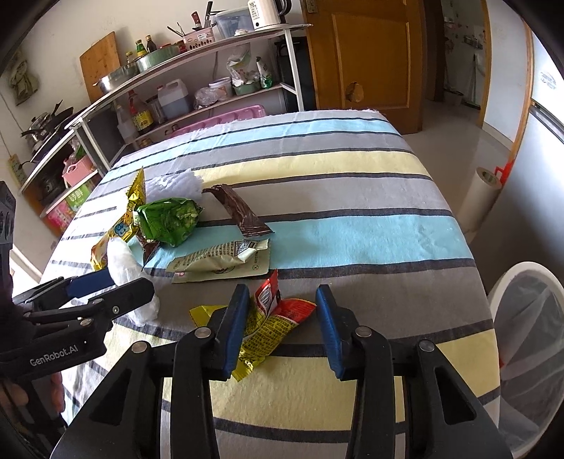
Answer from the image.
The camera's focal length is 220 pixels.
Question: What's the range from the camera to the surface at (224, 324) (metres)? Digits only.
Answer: 0.083

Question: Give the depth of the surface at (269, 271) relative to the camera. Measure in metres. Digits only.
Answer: 0.148

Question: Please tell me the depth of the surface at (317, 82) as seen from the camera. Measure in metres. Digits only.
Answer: 0.883

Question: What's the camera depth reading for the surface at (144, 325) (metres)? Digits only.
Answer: 0.134

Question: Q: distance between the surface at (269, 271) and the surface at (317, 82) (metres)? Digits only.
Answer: 1.109

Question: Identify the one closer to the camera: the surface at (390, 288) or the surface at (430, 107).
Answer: surface at (390, 288)

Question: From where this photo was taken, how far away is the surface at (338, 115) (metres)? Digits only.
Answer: 0.297

